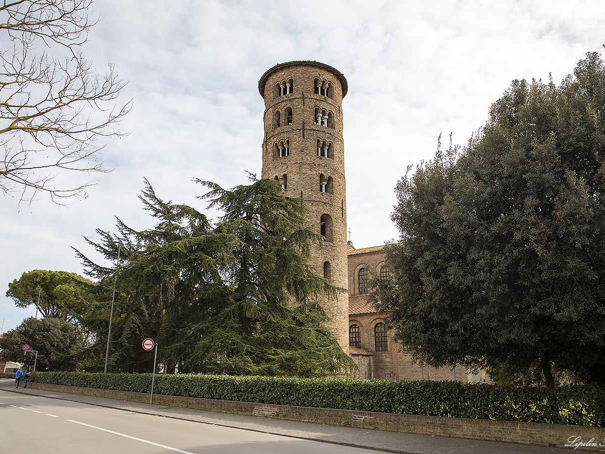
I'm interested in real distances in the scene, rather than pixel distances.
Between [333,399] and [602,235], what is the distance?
8.72 m

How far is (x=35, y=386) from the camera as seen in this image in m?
30.6

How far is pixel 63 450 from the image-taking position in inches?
326

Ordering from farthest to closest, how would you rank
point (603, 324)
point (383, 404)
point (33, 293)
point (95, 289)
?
1. point (33, 293)
2. point (95, 289)
3. point (383, 404)
4. point (603, 324)

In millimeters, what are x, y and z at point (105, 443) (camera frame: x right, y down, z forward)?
(-4226, 4631, 9135)

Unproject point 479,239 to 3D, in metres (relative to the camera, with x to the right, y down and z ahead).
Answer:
(4.12, 0.29, 9.83)

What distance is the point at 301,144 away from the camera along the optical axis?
2961 cm

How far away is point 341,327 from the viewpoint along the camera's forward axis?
27482 millimetres

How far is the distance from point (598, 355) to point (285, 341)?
42.9ft

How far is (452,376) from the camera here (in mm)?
29906

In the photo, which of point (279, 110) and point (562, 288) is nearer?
point (562, 288)

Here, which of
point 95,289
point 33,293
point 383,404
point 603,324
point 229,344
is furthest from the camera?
point 33,293

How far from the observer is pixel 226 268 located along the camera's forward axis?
2098cm

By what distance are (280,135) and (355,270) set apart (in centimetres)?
1572

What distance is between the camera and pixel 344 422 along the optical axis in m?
12.4

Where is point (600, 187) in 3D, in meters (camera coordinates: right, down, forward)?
(6.15, -0.82, 8.73)

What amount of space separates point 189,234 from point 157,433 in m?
12.0

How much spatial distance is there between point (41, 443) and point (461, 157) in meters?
12.4

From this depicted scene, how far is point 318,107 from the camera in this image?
102 ft

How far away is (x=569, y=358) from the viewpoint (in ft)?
31.2

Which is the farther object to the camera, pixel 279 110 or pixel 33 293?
pixel 33 293

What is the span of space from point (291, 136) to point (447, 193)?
2019cm

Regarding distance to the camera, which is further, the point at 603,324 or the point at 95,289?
the point at 95,289
